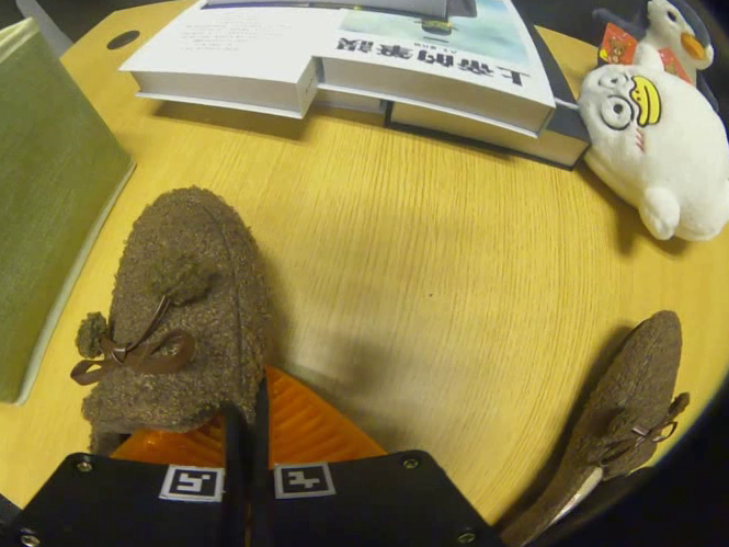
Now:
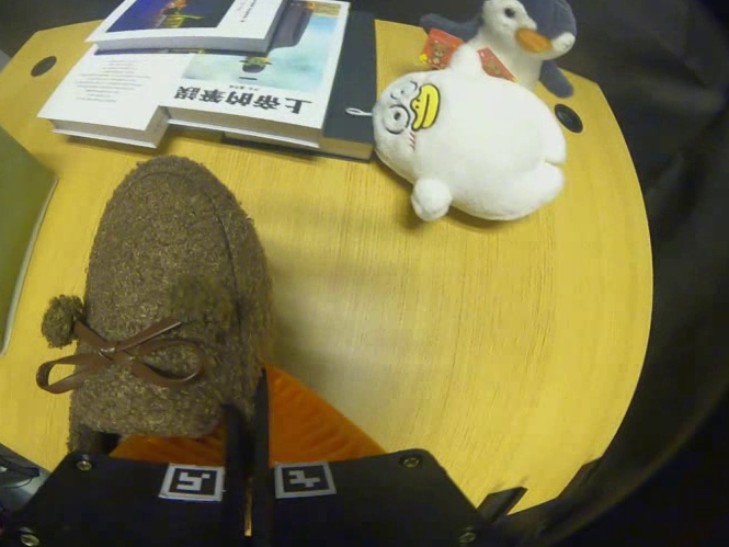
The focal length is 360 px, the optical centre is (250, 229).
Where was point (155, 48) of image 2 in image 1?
[289, 2]
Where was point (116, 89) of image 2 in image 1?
[241, 38]
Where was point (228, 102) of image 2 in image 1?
[422, 60]
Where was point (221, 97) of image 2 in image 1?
[409, 54]
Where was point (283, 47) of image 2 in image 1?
[461, 16]
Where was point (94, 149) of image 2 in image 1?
[194, 126]
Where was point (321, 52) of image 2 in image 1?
[508, 28]
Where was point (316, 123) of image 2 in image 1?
[546, 99]
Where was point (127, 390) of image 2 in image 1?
on the gripper
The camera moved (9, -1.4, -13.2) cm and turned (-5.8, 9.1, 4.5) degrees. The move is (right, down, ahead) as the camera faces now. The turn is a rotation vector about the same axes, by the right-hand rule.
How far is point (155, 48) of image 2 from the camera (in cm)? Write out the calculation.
In image 1: (289, 2)
Lens distortion: too large to triangulate
Estimated depth ≈ 37.1 cm
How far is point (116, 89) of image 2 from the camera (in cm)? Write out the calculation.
In image 1: (241, 38)
Lens distortion: too large to triangulate
Estimated depth ≈ 35.3 cm
